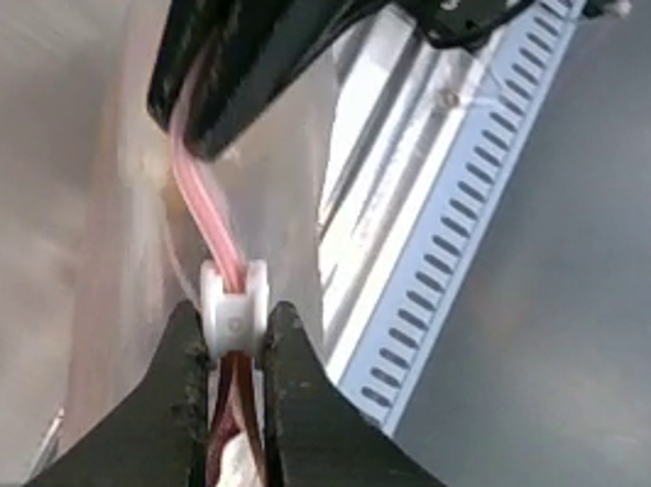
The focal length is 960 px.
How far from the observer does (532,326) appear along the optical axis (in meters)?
0.543

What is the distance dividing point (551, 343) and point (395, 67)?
178 millimetres

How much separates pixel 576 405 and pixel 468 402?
0.072 m

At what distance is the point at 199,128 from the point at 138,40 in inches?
12.11

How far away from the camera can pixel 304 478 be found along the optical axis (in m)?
0.083

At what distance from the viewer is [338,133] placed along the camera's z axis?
1.637ft

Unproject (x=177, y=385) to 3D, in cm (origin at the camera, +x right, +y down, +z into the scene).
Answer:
(-1.7, 1.6, 10.8)

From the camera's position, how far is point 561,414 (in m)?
0.548

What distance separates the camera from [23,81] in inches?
16.87

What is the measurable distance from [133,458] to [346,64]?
0.433 metres

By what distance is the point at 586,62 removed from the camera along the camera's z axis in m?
0.573

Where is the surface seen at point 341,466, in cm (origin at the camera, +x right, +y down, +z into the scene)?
(0.1, 2.0, 8.6)

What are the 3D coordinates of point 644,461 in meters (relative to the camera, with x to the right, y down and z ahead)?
(0.183, 0.125, 0.572)

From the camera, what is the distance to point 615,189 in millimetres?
575

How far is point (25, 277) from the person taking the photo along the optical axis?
42.4cm

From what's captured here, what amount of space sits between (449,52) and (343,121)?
0.078 m

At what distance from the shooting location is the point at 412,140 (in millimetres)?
517
